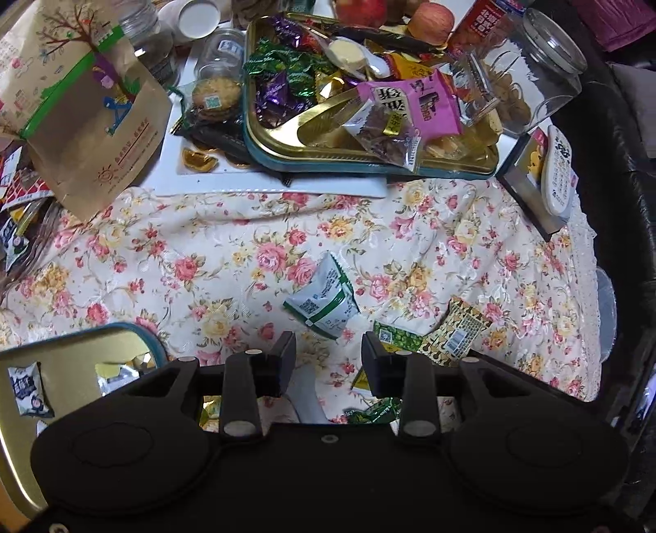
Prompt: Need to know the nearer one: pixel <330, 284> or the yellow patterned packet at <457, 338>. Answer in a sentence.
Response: Of the two, pixel <330, 284> and the yellow patterned packet at <457, 338>, the one nearest the camera is pixel <330, 284>.

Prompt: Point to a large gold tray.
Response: <369, 158>

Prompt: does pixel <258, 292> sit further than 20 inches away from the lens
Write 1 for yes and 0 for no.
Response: 0

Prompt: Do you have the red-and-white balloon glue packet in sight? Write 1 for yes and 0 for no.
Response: 0

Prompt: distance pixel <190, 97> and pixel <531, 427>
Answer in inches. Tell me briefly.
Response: The straight-line distance between pixel <190, 97> and pixel <531, 427> is 12.3 inches.

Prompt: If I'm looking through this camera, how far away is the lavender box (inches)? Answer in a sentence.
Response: I can't tell, because I don't see any lavender box.

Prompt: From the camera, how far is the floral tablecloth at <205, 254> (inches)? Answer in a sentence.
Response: In camera coordinates, the floral tablecloth at <205, 254> has a depth of 10.1 inches.

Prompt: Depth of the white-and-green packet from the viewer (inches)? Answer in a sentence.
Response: The white-and-green packet appears at a camera distance of 9.5 inches.

